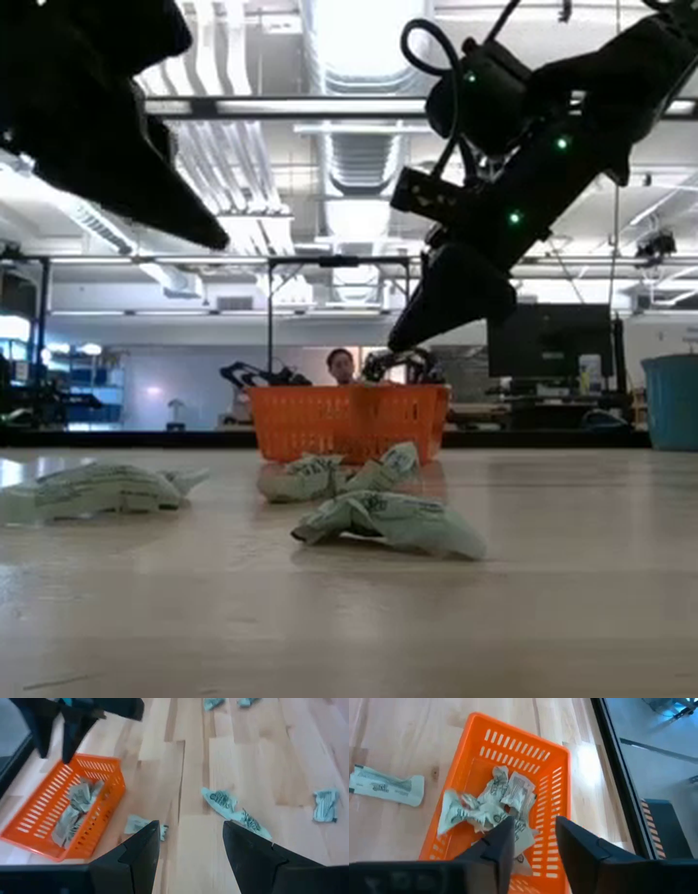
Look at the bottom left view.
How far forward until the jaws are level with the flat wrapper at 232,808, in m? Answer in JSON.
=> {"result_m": 0.122}
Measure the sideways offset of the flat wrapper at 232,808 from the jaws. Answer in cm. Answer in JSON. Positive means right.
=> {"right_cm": 6.5}
